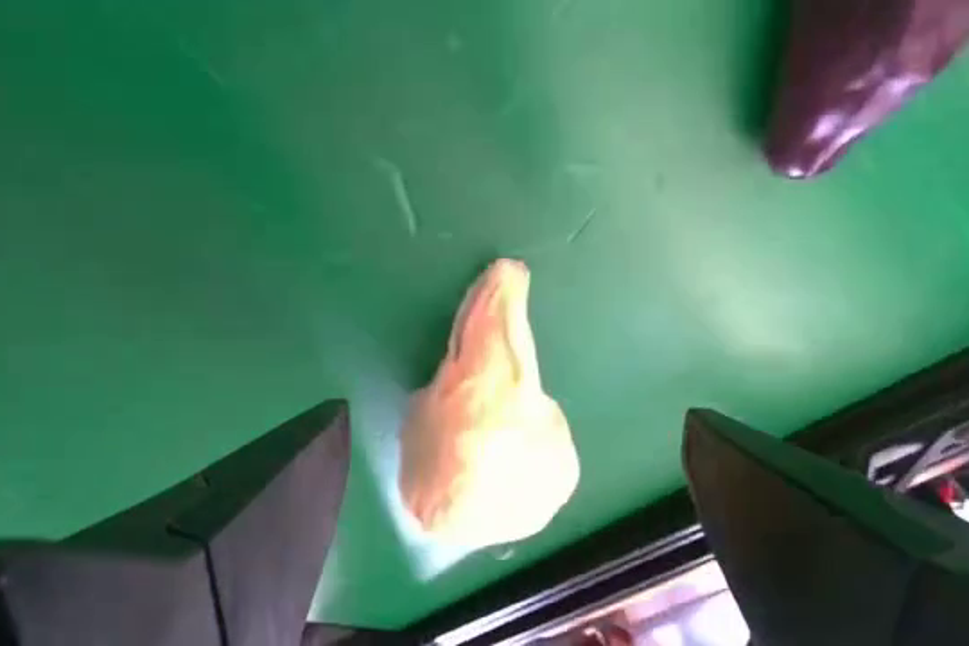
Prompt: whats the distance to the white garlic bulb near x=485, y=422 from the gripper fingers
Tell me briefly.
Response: About 0.6 inches straight-line.

